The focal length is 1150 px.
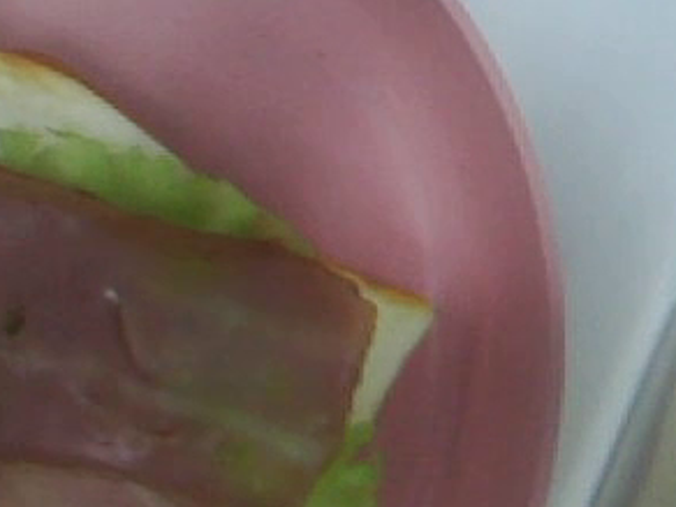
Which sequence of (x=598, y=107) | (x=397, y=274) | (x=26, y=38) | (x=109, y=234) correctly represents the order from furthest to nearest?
1. (x=598, y=107)
2. (x=397, y=274)
3. (x=26, y=38)
4. (x=109, y=234)

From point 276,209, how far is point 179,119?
26 millimetres

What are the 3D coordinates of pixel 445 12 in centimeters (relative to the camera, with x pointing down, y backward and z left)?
(-4.5, -21.4, -2.0)

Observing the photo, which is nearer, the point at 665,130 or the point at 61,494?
the point at 61,494

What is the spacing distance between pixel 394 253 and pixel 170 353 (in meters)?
0.067

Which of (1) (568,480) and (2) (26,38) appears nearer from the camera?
(2) (26,38)

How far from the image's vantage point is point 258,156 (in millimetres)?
230

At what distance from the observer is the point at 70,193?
0.612 ft

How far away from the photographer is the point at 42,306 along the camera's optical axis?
0.602 feet

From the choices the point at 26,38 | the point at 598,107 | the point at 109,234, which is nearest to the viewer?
the point at 109,234

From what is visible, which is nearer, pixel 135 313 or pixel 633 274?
pixel 135 313

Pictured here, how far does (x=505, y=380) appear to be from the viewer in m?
0.233

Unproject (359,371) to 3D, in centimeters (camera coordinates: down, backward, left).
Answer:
(2.1, -21.2, -0.4)

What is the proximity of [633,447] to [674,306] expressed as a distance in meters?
0.035

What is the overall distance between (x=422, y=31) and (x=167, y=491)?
0.096m

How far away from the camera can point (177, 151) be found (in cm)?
22.0

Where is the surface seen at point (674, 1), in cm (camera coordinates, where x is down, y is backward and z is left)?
(-6.2, -27.7, -8.2)

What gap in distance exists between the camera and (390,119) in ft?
0.783

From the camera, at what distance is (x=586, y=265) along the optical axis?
0.883 feet

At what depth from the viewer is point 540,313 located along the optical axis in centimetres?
22.7

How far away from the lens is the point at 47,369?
0.187 metres

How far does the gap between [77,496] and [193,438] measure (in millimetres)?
20

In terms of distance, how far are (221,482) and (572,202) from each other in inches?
4.43
